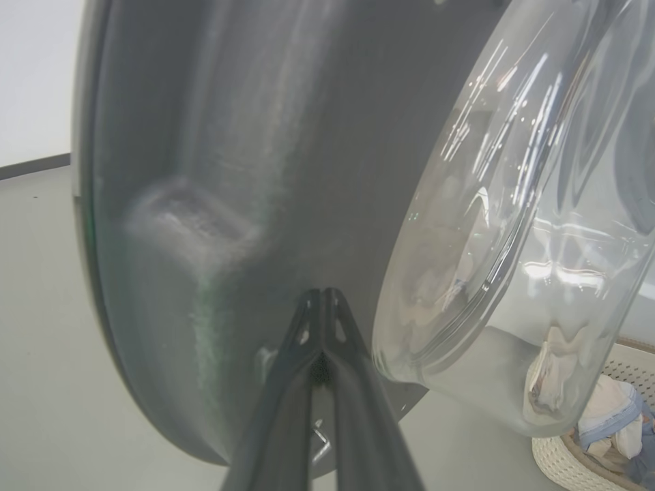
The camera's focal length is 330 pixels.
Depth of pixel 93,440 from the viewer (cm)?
56.2 cm
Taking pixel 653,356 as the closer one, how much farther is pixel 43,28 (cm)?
59.3 cm
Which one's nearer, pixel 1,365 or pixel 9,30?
pixel 1,365
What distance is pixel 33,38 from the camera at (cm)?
110.0 cm
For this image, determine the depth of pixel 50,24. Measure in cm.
109.4 cm
